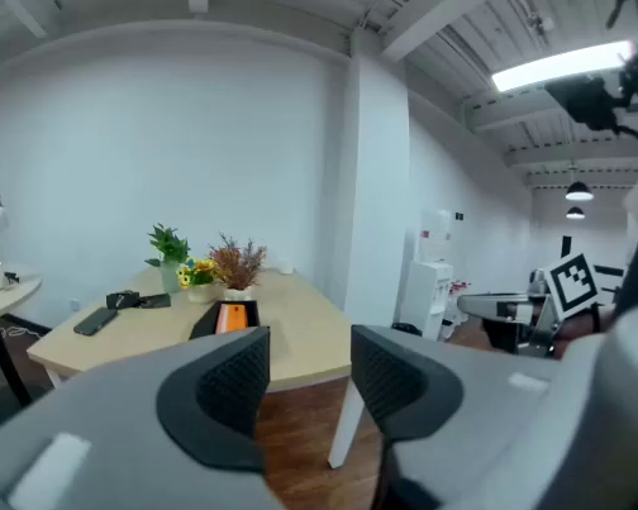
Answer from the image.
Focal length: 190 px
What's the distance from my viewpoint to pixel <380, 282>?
146.1 centimeters
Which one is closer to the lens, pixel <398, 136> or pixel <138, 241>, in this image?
pixel <138, 241>
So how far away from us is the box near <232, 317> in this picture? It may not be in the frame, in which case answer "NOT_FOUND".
47.6 centimeters
